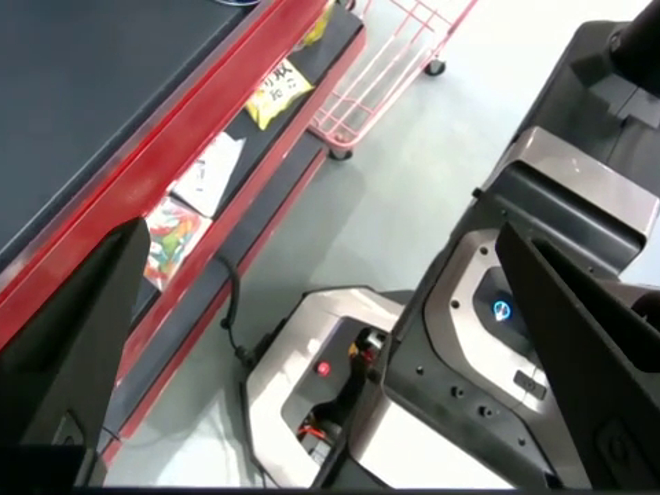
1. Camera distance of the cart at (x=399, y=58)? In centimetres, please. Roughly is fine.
around 150 cm
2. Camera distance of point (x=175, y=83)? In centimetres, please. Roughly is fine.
around 25 cm
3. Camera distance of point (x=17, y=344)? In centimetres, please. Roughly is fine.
around 8 cm
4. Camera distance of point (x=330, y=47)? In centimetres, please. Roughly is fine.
around 86 cm
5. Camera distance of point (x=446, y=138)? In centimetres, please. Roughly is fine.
around 157 cm
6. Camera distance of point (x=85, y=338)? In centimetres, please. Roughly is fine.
around 8 cm
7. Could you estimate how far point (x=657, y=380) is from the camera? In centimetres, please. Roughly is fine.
around 8 cm
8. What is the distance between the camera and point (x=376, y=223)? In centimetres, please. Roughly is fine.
around 140 cm
